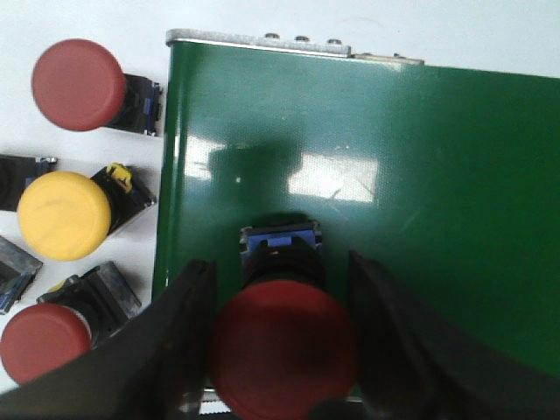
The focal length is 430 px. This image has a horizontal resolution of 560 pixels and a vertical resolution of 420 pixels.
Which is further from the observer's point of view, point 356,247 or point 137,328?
point 356,247

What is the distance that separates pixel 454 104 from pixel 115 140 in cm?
18.6

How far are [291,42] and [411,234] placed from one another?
0.099 m

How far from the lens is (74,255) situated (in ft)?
0.606

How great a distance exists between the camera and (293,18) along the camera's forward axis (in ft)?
0.827

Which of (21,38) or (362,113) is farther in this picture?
(21,38)

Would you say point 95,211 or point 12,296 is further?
point 12,296

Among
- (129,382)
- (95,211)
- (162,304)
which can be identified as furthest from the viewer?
(95,211)

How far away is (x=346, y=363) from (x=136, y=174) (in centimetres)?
18.9

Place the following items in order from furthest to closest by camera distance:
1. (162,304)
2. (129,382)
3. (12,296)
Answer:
(12,296) > (162,304) > (129,382)

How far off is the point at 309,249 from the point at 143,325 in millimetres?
77

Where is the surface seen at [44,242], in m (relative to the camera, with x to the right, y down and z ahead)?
(-0.100, 0.022, 0.183)

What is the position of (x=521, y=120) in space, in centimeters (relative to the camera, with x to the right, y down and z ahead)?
(10.6, -3.1, 19.0)

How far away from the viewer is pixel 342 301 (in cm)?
19.3

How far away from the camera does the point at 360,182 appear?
0.190 meters

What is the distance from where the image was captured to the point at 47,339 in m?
0.183

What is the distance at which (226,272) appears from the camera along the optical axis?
7.47 inches

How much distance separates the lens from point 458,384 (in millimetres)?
64

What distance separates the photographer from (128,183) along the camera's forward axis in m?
0.221

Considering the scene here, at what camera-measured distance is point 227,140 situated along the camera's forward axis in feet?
0.611

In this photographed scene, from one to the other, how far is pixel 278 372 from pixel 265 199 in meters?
0.094

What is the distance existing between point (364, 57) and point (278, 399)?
14.2 cm

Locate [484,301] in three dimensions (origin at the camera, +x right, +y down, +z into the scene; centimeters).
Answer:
(9.1, 5.0, 19.4)
